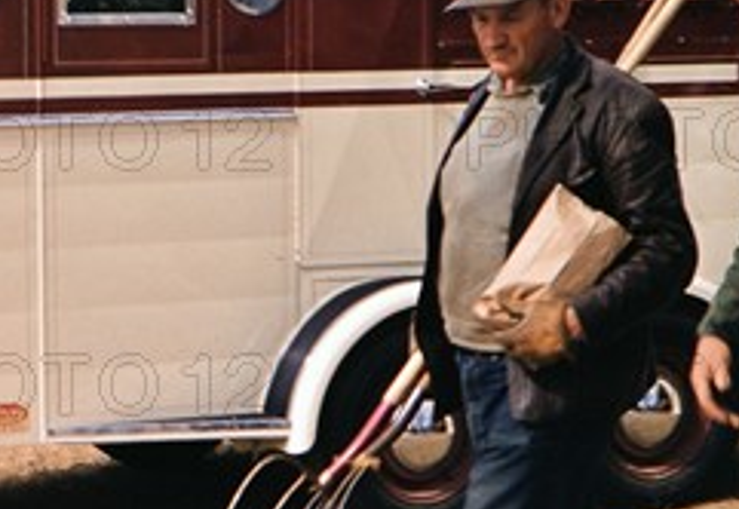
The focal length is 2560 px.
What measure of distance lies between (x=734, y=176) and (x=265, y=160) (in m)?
2.10

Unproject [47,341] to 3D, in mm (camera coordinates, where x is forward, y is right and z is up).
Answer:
(9264, -1170, -319)

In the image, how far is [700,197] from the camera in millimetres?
10524

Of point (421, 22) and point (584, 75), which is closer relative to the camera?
point (584, 75)

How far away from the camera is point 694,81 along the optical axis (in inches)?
409

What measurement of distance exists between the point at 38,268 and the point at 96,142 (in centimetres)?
51

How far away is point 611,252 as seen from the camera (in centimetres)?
561

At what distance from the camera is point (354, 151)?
9762mm

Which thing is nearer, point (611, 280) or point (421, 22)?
point (611, 280)

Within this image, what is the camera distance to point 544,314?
5.52 m

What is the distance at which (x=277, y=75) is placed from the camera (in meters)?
9.61

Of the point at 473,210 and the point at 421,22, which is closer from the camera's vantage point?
the point at 473,210

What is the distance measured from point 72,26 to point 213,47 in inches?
21.8

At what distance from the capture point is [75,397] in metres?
9.34

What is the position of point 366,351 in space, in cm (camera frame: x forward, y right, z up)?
(967, -1, -36)

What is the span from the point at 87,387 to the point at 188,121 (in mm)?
1056

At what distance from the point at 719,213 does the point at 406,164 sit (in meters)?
1.47

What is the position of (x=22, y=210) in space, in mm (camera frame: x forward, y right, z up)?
(9223, -1255, 161)

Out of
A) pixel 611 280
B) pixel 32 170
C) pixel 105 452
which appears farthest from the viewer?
pixel 105 452

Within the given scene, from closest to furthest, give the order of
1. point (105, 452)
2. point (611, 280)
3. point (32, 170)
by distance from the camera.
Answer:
point (611, 280), point (32, 170), point (105, 452)

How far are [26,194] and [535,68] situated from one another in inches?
151

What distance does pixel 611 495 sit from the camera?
34.0 ft

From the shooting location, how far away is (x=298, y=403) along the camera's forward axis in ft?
31.1
